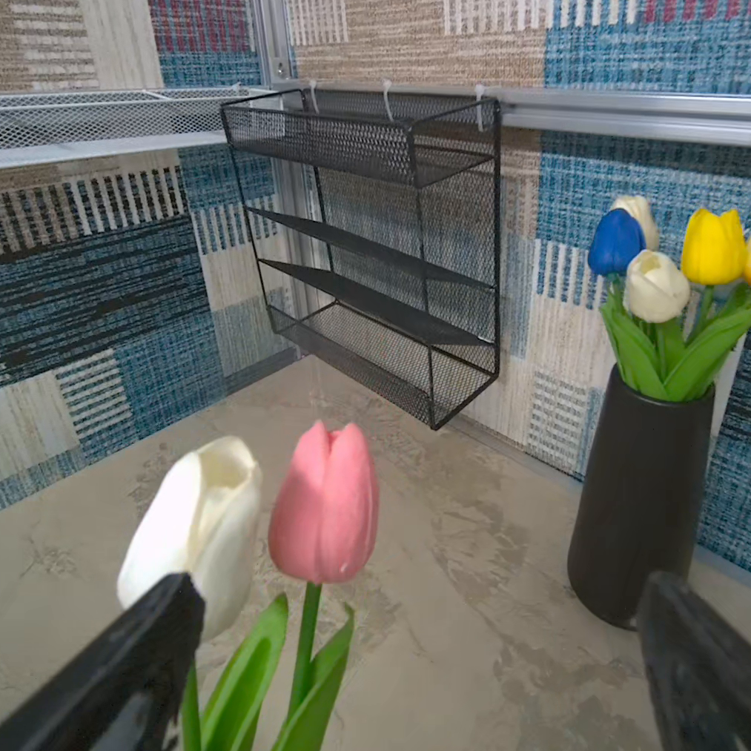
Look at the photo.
- Is there more horizontal room between the black vase and the right edge of the photo than between it and the left edge?
A) yes B) no
- B
- In a mirror-image copy of the picture, is the leaf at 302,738 farther right than the yellow tulip at 712,259?
A) no B) yes
- B
- Which vertical rule-of-thirds line is the black vase nearer to: left or right?
A) left B) right
- B
- If a robot cleared objects in order of distance from the camera, farthest first, would the pink tulip at 326,506 be cleared before the black vase?
A) yes B) no
- B
- After a horizontal flip of this frame, like a selfie preview, where would the yellow tulip at 712,259 appear: right or left?
A) left B) right
- A
- Ranked by vertical place in the image, with rank 1 nearest the top edge, which of the yellow tulip at 712,259 or the black vase has the higher-numbered rank?
A) the yellow tulip B) the black vase
- B
